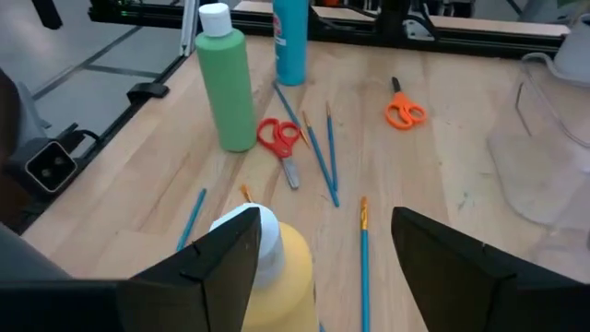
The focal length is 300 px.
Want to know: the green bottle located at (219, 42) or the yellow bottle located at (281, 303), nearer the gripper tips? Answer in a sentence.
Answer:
The closer one is the yellow bottle.
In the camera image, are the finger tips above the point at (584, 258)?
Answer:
Yes.
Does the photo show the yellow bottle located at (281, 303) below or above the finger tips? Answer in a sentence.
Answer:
The yellow bottle located at (281, 303) appears below the finger tips in the photo.
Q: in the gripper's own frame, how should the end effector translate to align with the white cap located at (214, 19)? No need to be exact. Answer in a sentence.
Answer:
I'd say 86 mm to the left and 87 mm up.
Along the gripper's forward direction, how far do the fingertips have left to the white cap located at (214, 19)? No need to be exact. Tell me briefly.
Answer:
About 205 mm along the axis.
